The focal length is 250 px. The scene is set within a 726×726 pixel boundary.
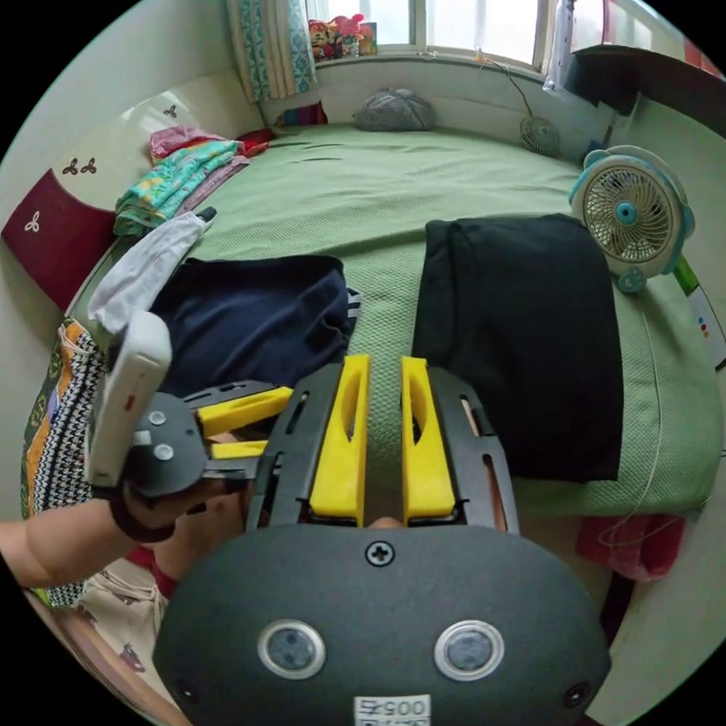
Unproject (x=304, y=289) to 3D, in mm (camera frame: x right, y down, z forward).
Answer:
(-97, -120, 389)

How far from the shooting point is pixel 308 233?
0.478 metres

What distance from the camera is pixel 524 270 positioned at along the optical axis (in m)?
0.214

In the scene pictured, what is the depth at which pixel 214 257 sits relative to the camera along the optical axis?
47.7cm

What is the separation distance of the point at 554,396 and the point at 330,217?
1.761 ft

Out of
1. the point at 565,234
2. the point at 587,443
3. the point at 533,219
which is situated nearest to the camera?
the point at 587,443

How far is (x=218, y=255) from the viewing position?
0.479m

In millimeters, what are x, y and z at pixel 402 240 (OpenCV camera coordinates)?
(67, -222, 409)

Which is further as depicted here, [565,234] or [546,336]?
[565,234]

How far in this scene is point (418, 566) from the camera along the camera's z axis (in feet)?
0.135

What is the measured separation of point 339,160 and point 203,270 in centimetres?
63.7

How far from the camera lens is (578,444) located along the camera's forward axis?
0.158 metres

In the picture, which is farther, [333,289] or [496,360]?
[333,289]

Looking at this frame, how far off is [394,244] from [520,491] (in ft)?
1.425

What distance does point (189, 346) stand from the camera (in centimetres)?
37.4

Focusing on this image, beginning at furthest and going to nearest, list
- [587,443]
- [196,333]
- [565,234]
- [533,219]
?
[196,333], [533,219], [565,234], [587,443]

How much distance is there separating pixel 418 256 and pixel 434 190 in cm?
27.9

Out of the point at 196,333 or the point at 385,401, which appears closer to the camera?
the point at 385,401

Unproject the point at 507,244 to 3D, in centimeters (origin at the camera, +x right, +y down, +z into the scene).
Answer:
(16.5, -14.0, 23.6)

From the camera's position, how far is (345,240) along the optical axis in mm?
446

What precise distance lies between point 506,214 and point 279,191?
609mm

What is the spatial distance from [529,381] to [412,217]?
0.437 meters

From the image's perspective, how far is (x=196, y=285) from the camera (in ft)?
1.377
